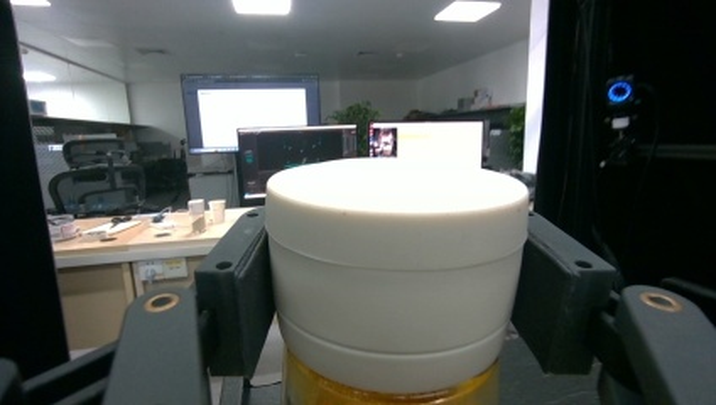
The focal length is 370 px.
Of the two, the point at [141, 95] and the point at [255, 237], the farther is the point at [141, 95].
Of the two, the point at [222, 149] and the point at [417, 152], the farther is the point at [222, 149].
Of the two, the point at [404, 208] and the point at [357, 83], the farther is the point at [357, 83].
From where the picture was taken, the point at [595, 307] is about 0.07 m away.
As the crow flies, the point at [595, 307] to the point at [404, 208] is 0.04 m.
